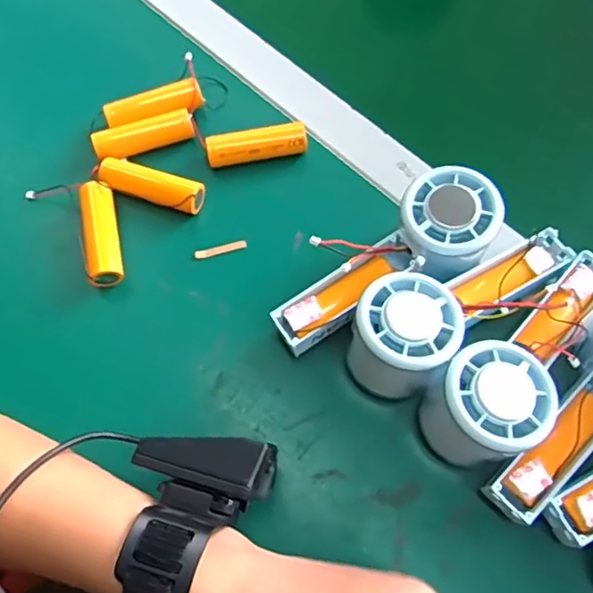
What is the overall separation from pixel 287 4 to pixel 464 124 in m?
0.482

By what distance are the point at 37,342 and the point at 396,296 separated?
9.06 inches

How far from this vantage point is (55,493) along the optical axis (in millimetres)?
279

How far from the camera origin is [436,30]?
1.160 metres

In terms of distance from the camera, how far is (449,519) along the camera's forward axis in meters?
0.328

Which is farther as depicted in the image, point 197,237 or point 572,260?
point 197,237

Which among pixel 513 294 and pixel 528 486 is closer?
pixel 528 486

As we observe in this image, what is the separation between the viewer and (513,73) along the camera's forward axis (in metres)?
1.047

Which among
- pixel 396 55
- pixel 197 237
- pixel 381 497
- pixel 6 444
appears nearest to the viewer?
pixel 6 444

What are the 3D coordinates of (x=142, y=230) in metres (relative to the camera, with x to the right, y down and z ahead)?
(-0.107, -0.046, 0.404)

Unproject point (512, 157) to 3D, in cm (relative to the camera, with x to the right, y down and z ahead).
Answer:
(38.9, -25.0, 104.9)

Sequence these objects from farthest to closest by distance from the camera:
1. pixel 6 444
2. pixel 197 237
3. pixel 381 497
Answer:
pixel 197 237
pixel 381 497
pixel 6 444

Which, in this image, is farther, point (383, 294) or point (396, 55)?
point (396, 55)

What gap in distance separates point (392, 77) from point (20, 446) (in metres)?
1.150

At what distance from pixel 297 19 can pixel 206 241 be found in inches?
42.07

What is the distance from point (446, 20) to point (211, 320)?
100.3 centimetres

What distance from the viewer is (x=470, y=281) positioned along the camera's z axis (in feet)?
1.177

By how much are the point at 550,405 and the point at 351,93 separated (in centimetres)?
114.6

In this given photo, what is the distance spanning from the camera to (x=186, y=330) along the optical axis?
1.240 feet

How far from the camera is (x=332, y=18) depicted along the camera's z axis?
4.111ft

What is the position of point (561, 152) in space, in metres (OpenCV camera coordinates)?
(0.439, -0.239, 0.965)

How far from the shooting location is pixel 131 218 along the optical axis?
0.406m

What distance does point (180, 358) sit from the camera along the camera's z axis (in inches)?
14.58
